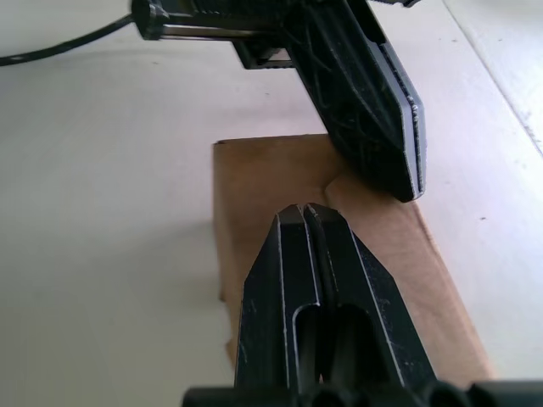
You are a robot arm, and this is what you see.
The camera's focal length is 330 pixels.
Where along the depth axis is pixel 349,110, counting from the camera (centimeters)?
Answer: Looks like 10.7 centimeters.
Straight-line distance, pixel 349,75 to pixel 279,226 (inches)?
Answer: Just about 2.1 inches.
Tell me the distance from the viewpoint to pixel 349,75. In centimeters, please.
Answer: Close to 10.2 centimeters.
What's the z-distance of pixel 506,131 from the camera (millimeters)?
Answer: Depth: 224 millimeters.
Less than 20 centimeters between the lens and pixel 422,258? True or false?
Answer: true
